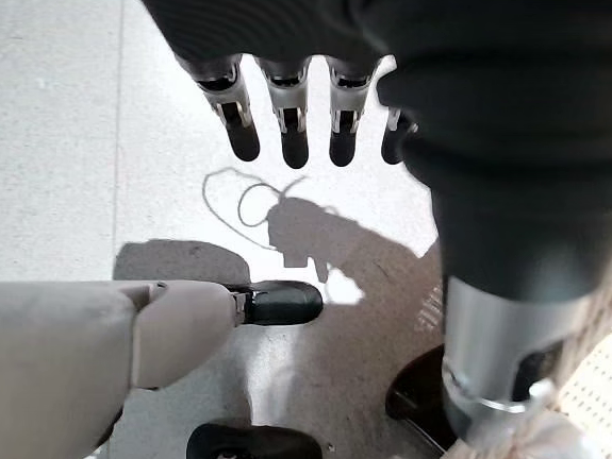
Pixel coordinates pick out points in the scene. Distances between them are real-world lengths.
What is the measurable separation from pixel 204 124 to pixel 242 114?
1.385 feet

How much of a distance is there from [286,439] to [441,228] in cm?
51.4

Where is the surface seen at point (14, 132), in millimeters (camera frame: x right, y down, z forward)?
(-432, -143, 499)

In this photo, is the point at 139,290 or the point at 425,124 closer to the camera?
the point at 425,124

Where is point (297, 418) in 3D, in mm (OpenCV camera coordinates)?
(-13, 288, 490)

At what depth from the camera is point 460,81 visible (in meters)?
0.055

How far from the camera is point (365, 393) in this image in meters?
0.502

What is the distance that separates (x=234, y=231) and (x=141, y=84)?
268 mm

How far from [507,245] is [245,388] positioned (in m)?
0.505

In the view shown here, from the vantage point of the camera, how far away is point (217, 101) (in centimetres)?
13.8

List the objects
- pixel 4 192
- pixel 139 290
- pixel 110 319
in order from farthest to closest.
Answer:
pixel 4 192
pixel 139 290
pixel 110 319

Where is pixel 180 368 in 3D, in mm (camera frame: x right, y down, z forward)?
(-90, 99, 231)

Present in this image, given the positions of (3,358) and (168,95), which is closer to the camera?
(3,358)

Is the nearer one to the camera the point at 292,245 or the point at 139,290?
the point at 139,290

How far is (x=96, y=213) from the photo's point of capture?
49.6 centimetres

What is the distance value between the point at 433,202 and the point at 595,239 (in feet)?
0.094

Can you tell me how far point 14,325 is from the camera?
13.2cm

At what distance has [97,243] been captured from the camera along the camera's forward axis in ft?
1.607

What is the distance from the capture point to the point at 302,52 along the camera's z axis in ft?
0.279

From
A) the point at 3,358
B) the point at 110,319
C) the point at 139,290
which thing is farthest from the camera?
the point at 139,290

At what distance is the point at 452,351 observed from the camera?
0.303 ft

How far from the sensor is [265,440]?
473 millimetres

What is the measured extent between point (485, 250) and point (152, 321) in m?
0.199
